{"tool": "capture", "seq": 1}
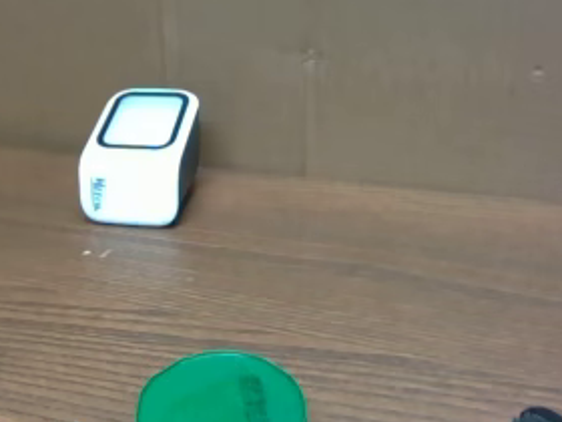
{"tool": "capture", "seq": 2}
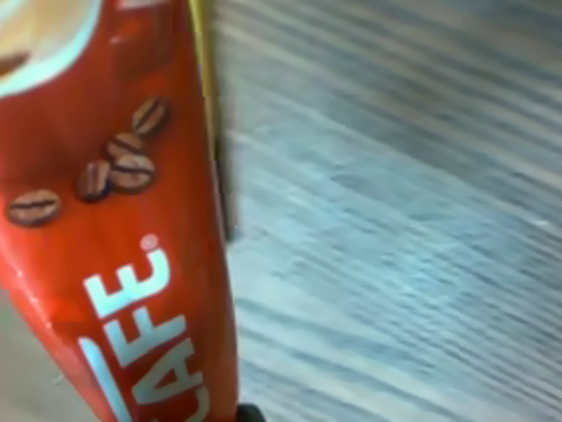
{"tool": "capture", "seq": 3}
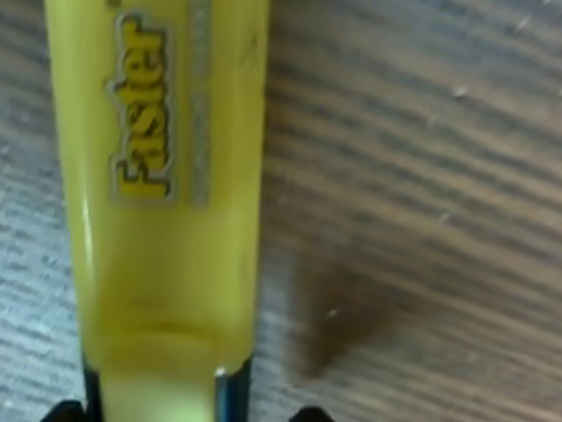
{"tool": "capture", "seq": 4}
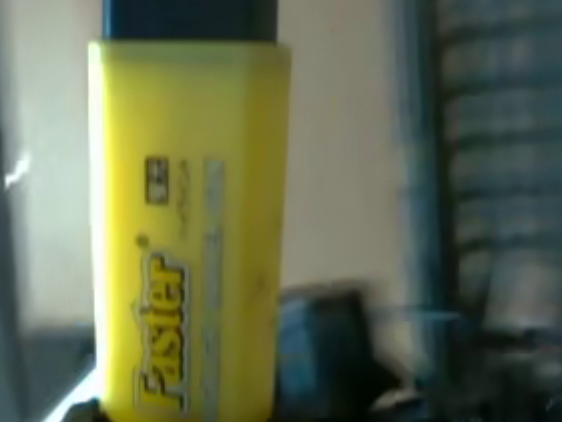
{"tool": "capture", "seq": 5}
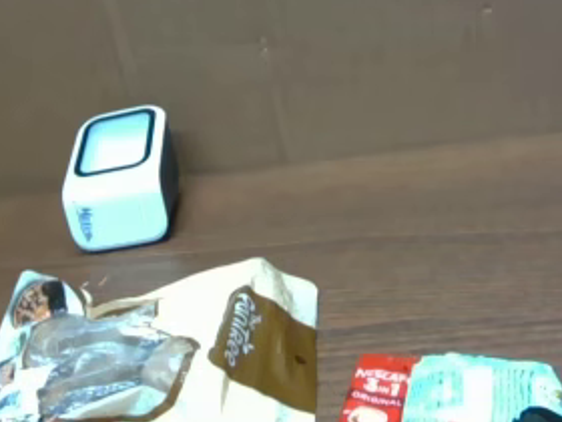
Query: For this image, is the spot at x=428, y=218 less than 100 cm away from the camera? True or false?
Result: true
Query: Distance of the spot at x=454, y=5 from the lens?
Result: roughly 56.1 cm
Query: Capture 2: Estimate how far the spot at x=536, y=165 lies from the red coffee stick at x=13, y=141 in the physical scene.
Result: roughly 10.7 cm
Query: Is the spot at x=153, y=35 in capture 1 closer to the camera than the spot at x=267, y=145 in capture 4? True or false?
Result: false
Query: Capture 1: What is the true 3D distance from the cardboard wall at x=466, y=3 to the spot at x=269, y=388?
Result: roughly 40.9 cm
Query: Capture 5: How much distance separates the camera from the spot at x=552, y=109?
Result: roughly 59.2 cm
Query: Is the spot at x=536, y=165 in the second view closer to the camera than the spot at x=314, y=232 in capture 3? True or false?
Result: false
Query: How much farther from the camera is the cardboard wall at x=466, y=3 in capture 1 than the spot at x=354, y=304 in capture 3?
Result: 44.7 cm
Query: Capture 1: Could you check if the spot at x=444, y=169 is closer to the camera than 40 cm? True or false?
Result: false
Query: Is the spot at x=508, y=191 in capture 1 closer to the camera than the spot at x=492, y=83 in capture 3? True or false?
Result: false
